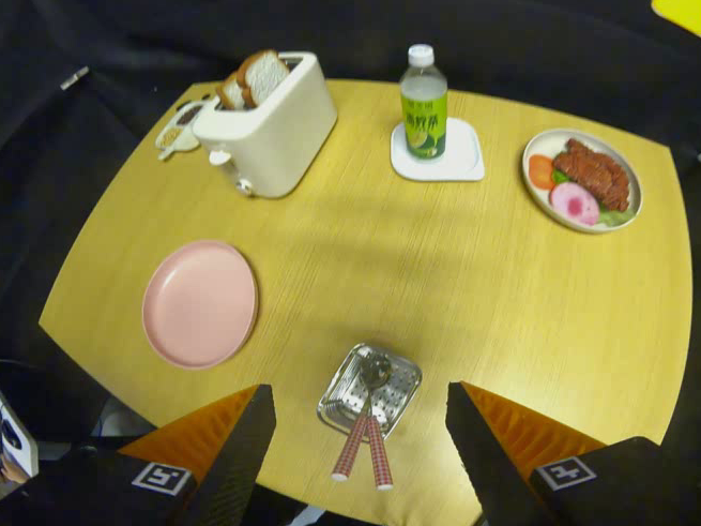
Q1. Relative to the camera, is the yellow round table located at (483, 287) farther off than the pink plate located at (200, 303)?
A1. nope

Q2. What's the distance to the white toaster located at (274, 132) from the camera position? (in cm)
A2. 43.2

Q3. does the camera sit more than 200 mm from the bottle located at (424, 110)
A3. yep

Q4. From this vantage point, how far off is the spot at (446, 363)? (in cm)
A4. 38.4

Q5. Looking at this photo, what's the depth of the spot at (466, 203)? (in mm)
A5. 463

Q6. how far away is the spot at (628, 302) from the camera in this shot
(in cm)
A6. 35.3

